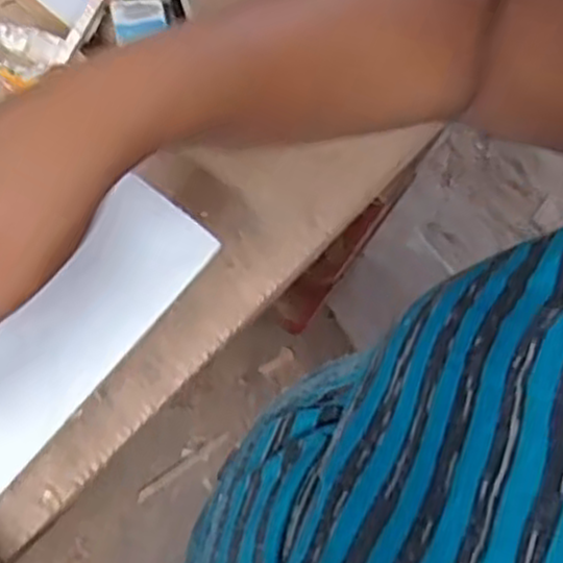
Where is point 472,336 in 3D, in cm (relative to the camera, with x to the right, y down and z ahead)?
(6.7, 1.8, 30.2)

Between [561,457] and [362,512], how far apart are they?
0.073m

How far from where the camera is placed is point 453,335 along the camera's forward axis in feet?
1.021

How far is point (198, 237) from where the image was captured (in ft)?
1.400

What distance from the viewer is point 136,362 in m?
0.470

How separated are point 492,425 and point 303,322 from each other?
1058 mm

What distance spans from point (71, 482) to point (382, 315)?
1009mm

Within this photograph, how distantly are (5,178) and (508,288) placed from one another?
186mm

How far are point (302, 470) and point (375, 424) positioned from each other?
0.223 feet

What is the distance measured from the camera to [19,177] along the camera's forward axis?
23.7 cm

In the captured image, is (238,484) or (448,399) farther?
(238,484)

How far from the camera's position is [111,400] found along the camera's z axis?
459mm

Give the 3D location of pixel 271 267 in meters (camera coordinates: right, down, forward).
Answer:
(-0.007, -0.010, 0.507)

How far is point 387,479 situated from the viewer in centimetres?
29.6

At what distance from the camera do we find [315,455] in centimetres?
37.2

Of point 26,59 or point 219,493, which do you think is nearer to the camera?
point 219,493

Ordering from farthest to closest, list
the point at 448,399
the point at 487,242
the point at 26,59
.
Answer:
the point at 487,242 > the point at 26,59 > the point at 448,399

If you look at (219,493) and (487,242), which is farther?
(487,242)

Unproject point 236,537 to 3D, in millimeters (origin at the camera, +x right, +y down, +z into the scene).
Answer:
(-23, 113, 377)

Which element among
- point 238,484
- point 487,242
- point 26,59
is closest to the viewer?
point 238,484

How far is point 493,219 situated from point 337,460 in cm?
119.6

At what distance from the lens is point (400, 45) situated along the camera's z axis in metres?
0.313

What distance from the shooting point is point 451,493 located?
27.1 centimetres
